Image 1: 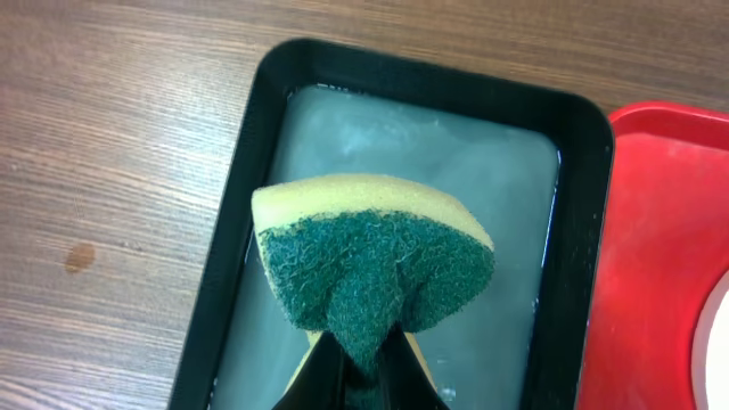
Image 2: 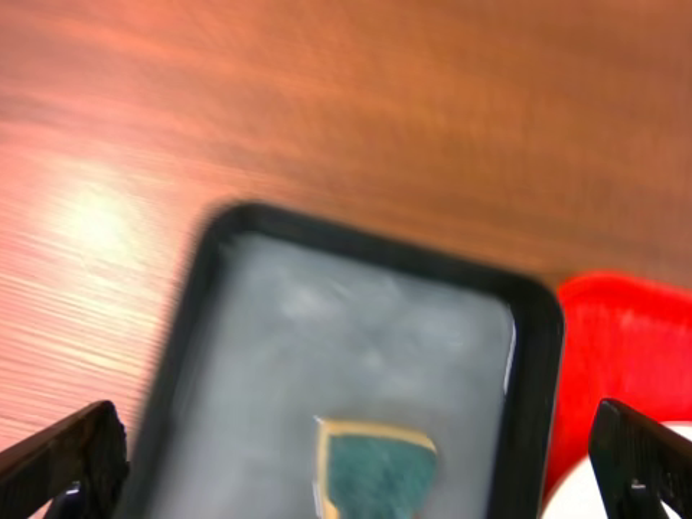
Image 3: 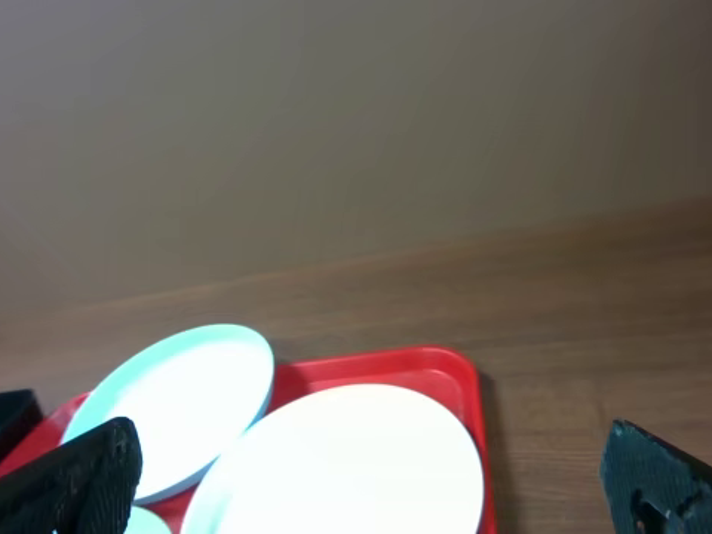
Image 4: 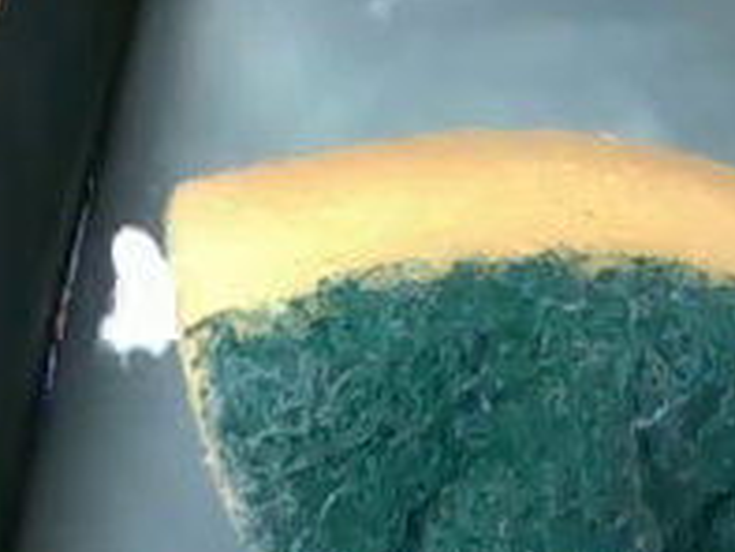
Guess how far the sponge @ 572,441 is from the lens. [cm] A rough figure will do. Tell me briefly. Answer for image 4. The sponge @ 572,441 sits about 8cm away.
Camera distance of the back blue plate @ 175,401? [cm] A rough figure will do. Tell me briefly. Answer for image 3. It's roughly 44cm from the lens.
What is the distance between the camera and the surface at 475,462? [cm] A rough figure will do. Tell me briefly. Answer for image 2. Roughly 25cm from the viewpoint.
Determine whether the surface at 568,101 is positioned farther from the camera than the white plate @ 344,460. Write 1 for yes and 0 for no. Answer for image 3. 1
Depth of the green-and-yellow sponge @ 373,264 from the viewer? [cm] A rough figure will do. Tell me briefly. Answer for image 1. The depth is 7cm.
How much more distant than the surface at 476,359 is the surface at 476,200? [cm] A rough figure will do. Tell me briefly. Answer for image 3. 18cm, approximately.
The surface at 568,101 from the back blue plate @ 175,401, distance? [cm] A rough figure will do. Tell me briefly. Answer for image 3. They're about 50cm apart.
